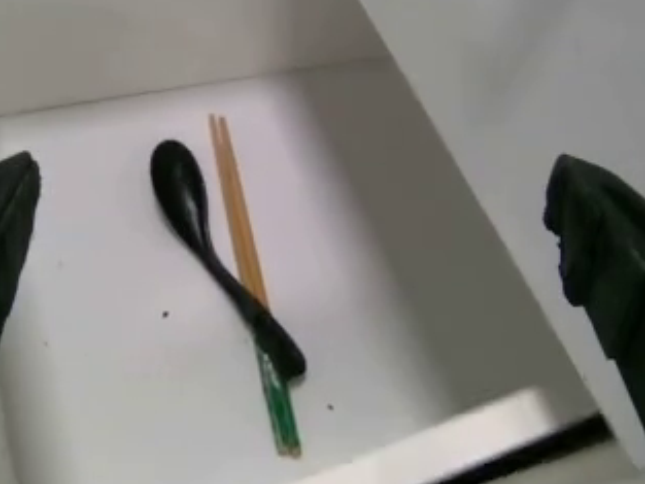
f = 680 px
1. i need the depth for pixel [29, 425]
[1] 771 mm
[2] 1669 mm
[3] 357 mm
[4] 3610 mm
3
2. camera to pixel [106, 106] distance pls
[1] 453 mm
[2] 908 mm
1
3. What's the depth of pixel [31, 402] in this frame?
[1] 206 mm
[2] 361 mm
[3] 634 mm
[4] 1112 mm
2
